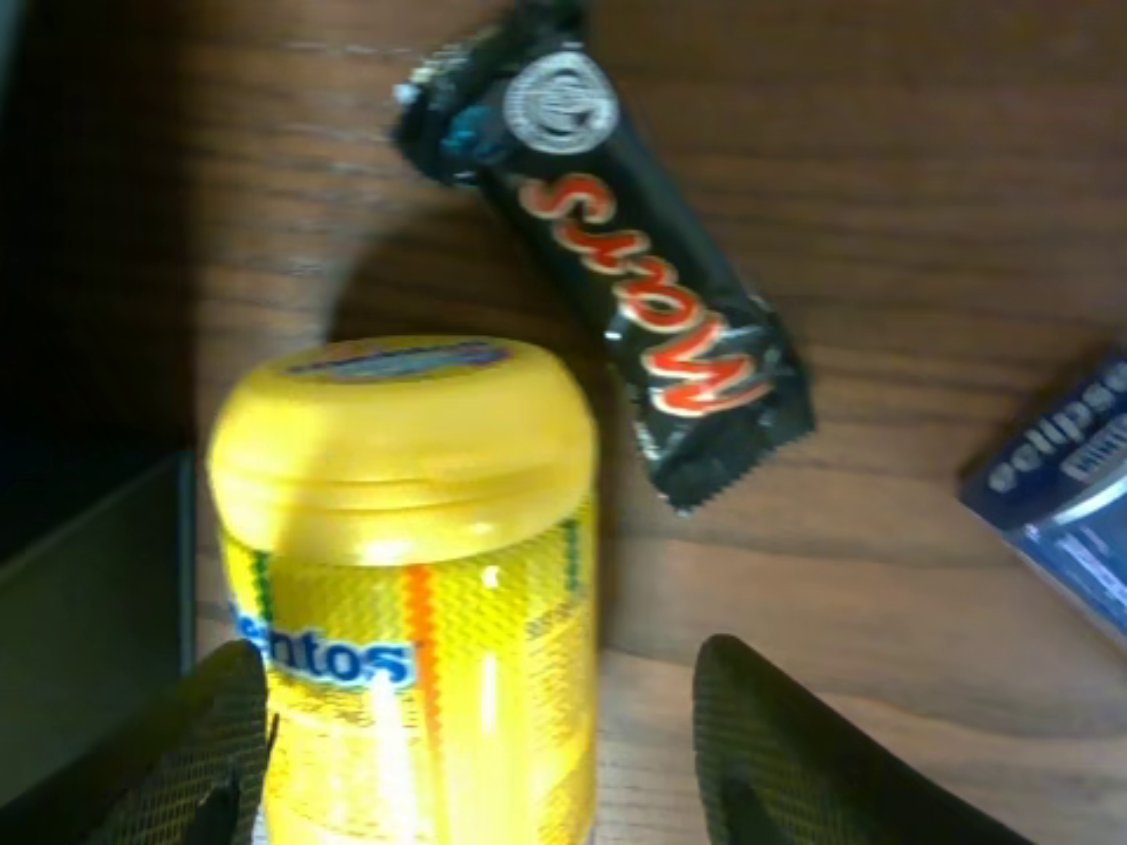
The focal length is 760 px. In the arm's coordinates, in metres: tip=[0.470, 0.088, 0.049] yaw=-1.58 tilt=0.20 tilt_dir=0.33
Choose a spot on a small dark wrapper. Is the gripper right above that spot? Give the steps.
Small dark wrapper: pixel (515, 127)
Spot straight below the gripper: (469, 685)
Gap right in the image ≈ 0.003 m
Gap up in the image ≈ 0.072 m
Image right, in the arm's axes = (cos(yaw), sin(yaw)) = (cos(-1.58), sin(-1.58)) = (-0.009, -1.000)
Image up, in the arm's axes = (-sin(yaw), cos(yaw)) = (1.000, -0.009)
Move = gap right · image right + gap up · image up = 0.003 · (-0.009, -1.000) + 0.072 · (1.000, -0.009) = (0.072, -0.004) m
New position = tip + move = (0.470, 0.088) + (0.072, -0.004) = (0.542, 0.084) m
Distance to move = √(0.072² + (-0.004)²) = 0.072 m
Lined up (within 0.02 m)? 0.072 ≥ 0.02, so no
